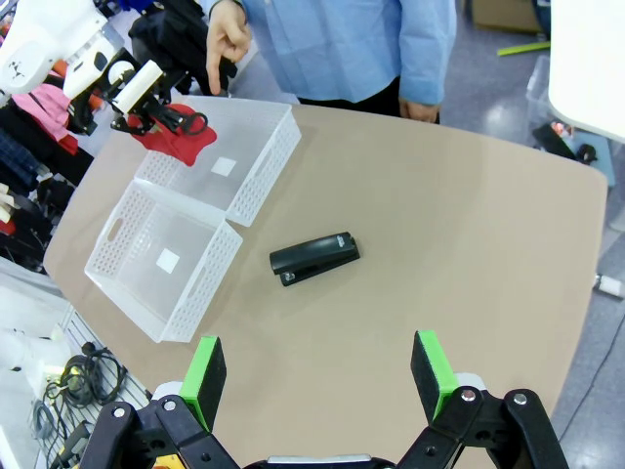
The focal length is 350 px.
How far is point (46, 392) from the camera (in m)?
0.717
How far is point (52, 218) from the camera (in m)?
2.817
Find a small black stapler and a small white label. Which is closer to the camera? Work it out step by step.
Small black stapler: at (298, 263), depth: about 46.4 cm
Small white label: at (168, 259), depth: about 61.9 cm
Depths: 46.4 < 61.9
Answer: small black stapler
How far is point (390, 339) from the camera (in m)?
0.429
